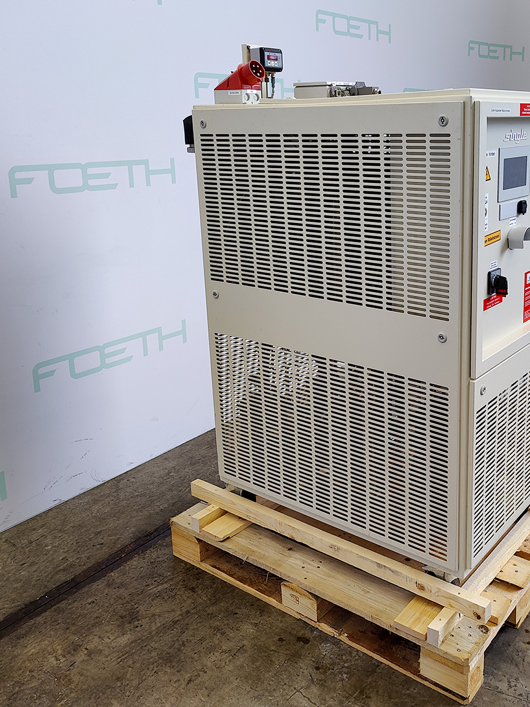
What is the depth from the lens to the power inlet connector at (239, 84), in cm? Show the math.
Edge pixels: (214, 88), (260, 88)
Real size parallel to the image plane ≈ 14.1 cm
Apparent size = 260 − 214 = 46 px
Focal length ≈ 620 px
Depth = focal length × real size / apparent size = 620 × 14.1 / 46 = 190.0 cm
